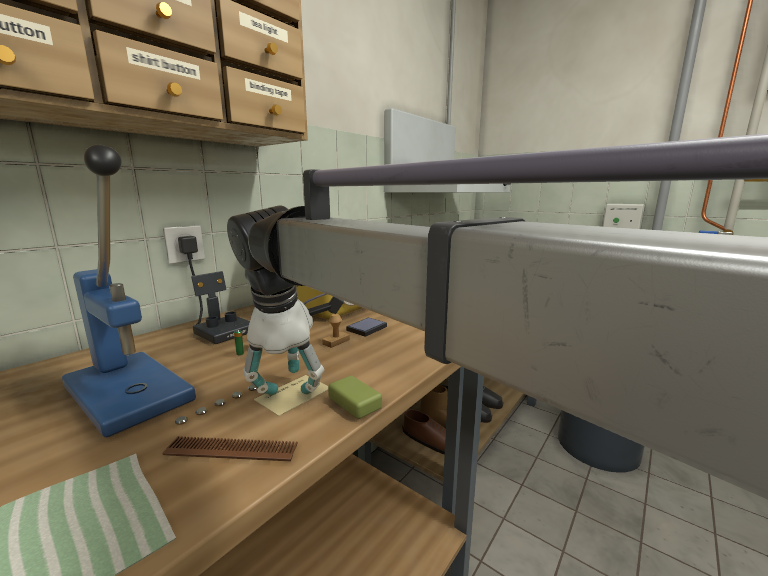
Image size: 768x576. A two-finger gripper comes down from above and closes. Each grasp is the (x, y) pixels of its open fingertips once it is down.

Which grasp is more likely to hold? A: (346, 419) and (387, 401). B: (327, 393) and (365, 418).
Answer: A

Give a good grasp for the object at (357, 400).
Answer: [[341, 416], [384, 399]]

